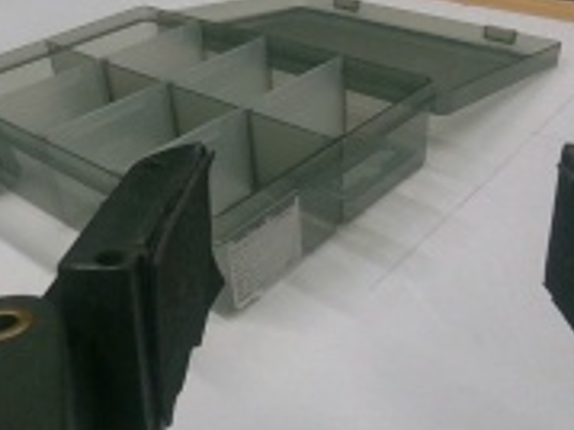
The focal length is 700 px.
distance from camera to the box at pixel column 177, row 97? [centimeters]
30.4

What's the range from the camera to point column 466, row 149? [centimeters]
31.8

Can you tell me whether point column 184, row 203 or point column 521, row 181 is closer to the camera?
point column 184, row 203

